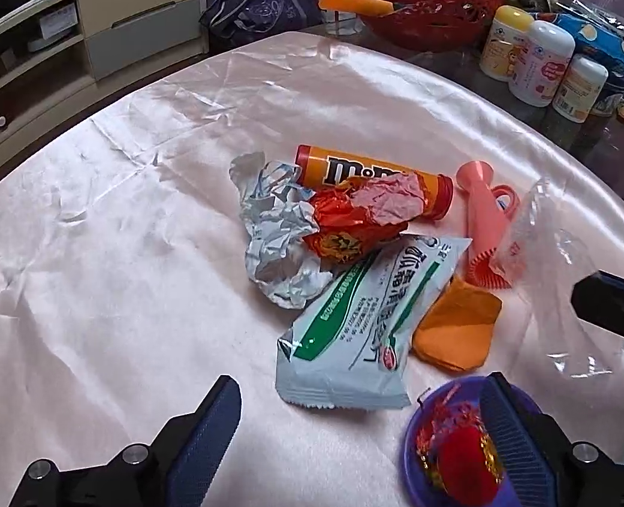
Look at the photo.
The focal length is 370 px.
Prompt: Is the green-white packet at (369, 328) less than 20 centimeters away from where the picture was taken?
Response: Yes.

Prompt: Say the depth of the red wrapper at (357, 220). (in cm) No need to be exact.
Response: 17 centimeters.

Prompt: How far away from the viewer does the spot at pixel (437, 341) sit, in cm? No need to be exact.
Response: 17 centimeters.

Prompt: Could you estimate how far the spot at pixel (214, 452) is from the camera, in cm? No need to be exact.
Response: 9 centimeters.

